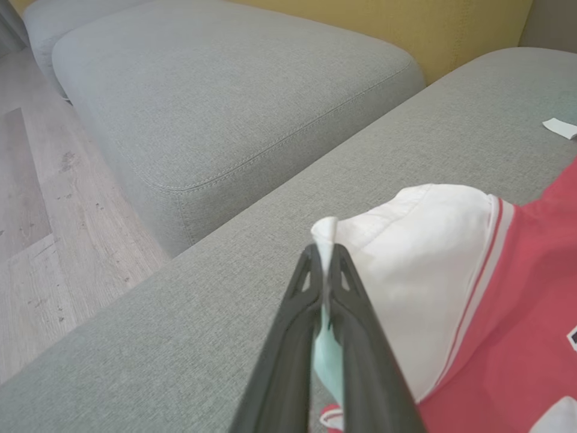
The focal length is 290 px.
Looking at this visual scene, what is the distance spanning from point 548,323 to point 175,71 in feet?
2.113

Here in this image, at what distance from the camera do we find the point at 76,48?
0.855m

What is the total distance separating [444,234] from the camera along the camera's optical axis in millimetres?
132

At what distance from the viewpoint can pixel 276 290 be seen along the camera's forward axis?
0.721 ft

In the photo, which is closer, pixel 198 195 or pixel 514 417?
pixel 514 417

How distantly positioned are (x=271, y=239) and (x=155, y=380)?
132mm

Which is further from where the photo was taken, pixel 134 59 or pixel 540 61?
pixel 134 59

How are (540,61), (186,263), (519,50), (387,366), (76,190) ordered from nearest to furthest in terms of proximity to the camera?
1. (387,366)
2. (186,263)
3. (540,61)
4. (519,50)
5. (76,190)

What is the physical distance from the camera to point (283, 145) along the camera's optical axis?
437 mm

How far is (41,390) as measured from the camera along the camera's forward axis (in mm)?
222

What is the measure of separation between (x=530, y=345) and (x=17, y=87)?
2605mm

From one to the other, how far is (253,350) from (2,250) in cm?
108.5

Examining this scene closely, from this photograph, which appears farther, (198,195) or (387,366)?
(198,195)

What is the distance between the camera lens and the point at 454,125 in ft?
1.032

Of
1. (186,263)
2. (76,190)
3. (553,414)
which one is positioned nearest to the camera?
(553,414)

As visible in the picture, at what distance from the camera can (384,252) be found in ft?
0.388

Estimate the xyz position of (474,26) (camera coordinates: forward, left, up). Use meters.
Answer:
(0.519, -0.350, 0.361)

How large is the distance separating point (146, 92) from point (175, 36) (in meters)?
0.247

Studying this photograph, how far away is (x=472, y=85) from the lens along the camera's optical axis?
14.98 inches

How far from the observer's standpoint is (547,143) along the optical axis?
0.856 feet

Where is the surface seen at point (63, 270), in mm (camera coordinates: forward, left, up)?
(813, 584, -141)

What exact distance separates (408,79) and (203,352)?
0.562m

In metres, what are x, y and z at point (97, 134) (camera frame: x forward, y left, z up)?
(0.613, 0.369, 0.159)
